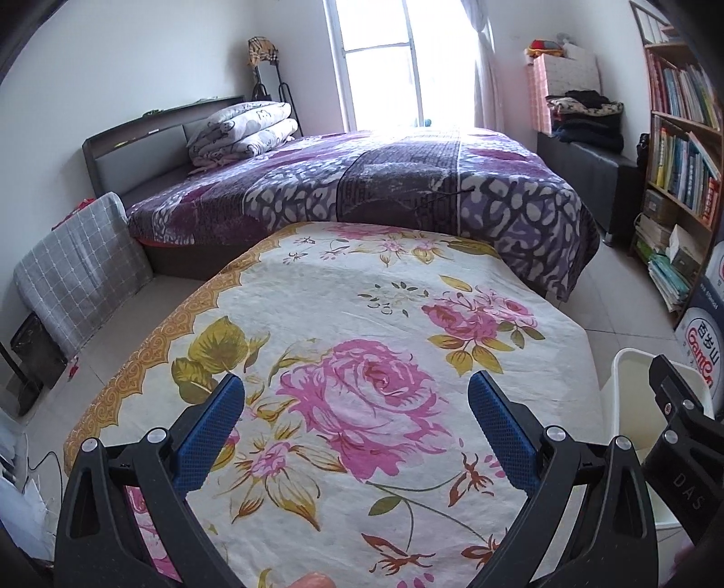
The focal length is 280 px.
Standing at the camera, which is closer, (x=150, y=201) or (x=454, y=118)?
(x=150, y=201)

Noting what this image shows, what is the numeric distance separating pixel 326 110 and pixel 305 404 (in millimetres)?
2801

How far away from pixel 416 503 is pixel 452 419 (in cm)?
8.3

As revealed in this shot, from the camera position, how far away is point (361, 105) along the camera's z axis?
2.205 metres

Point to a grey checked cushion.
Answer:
(77, 271)

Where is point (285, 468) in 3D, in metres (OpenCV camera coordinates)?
(-0.061, 0.146, 0.204)

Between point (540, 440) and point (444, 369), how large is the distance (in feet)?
0.688

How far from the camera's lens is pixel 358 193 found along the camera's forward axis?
567mm

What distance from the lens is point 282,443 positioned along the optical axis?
0.224m

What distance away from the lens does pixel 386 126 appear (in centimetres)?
229.8

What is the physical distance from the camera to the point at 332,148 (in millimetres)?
1047

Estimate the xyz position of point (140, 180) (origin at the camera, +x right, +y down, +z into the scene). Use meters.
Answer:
(-1.345, -0.745, 1.231)

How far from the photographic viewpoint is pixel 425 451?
0.665ft

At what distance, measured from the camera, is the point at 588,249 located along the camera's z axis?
17.99 inches

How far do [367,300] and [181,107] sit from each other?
6.919 ft

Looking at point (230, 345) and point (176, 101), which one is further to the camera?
point (176, 101)

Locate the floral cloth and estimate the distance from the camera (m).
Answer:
(362, 316), 0.344 m

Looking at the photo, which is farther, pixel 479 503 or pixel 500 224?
pixel 500 224

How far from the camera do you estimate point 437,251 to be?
43.5 centimetres
